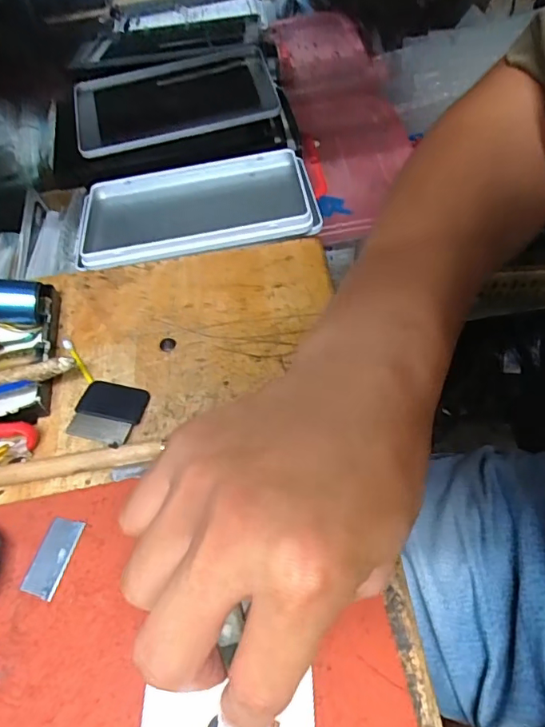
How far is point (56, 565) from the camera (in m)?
0.26
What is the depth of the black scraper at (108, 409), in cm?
30.4
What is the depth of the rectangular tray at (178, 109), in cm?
45.6
